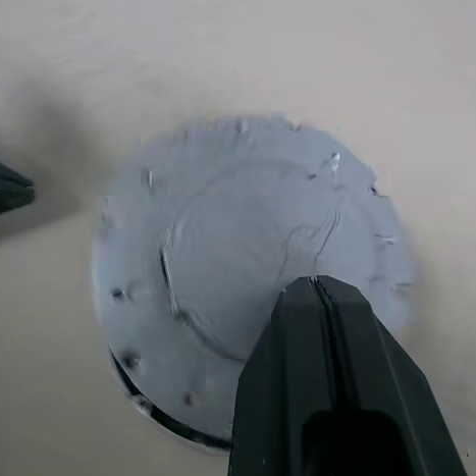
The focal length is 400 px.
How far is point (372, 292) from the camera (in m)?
0.104
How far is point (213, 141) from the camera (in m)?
0.115
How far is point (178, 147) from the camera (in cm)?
11.3
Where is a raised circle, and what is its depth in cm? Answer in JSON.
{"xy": [242, 256], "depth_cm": 10.3}
